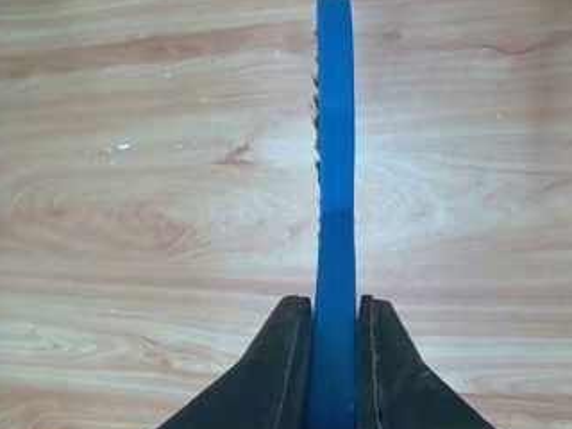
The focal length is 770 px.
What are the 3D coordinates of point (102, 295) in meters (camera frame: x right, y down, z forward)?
(-0.116, 0.052, 0.497)

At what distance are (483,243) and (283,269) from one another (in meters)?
0.12

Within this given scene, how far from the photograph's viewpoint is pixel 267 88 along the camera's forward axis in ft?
1.37

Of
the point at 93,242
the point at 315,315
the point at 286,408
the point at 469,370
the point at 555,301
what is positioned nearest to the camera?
the point at 286,408

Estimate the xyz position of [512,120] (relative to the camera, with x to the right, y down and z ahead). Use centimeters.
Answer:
(11.1, -4.6, 36.8)

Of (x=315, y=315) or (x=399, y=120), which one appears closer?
(x=315, y=315)

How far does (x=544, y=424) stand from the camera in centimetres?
39.5

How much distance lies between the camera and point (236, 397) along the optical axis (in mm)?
92

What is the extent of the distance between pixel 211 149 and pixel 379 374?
1.147 ft

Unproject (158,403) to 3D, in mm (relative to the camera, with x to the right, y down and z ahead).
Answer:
(-81, 122, 499)

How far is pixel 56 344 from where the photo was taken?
52.3 cm

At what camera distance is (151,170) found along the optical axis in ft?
1.51

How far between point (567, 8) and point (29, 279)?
1.224 feet

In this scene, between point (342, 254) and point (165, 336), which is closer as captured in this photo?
point (342, 254)

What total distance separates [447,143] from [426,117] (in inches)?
0.68

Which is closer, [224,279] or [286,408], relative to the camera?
[286,408]

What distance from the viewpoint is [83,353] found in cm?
51.5

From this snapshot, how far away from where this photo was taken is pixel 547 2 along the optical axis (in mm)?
349

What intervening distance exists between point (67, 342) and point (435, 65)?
30.6 centimetres

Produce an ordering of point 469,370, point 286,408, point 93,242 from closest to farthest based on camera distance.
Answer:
point 286,408 → point 469,370 → point 93,242

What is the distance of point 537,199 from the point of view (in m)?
0.37

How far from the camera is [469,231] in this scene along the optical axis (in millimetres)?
389

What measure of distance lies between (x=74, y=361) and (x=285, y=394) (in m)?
0.45
